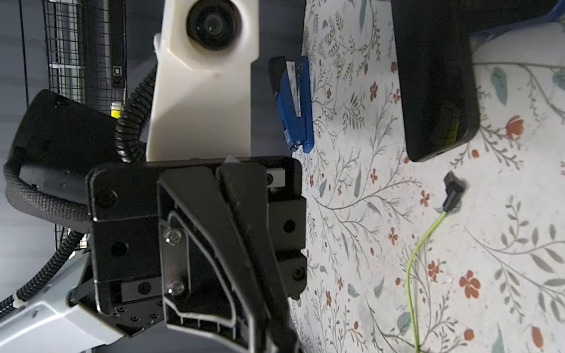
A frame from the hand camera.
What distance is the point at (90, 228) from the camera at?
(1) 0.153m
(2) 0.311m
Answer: (1) 0.153m
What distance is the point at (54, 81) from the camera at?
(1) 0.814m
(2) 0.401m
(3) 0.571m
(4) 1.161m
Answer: (3) 0.571m
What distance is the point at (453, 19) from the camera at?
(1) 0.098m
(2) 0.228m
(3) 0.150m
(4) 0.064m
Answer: (2) 0.228m
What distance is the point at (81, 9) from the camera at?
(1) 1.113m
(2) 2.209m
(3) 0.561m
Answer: (3) 0.561m
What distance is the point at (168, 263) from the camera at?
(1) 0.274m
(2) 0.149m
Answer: (2) 0.149m
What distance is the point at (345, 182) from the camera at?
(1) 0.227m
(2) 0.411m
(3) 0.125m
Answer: (2) 0.411m
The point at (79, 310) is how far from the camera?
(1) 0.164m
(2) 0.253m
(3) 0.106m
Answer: (2) 0.253m
